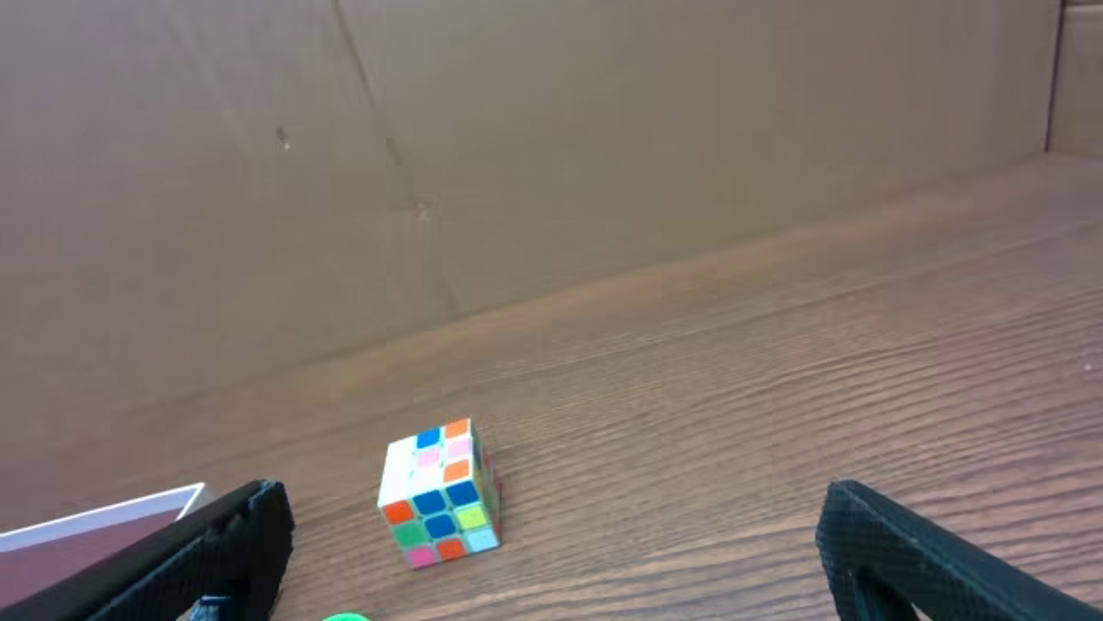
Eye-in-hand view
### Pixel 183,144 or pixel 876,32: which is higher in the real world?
pixel 183,144

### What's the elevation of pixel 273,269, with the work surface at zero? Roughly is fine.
~118 mm

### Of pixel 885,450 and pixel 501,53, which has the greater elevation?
pixel 501,53

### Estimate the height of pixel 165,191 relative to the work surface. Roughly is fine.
~227 mm

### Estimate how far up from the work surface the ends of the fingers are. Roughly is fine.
~186 mm

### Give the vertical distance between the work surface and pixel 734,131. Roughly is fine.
~117 mm

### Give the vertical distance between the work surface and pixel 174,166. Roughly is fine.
~247 mm

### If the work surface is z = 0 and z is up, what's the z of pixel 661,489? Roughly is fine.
~0 mm

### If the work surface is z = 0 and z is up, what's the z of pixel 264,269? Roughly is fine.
~121 mm

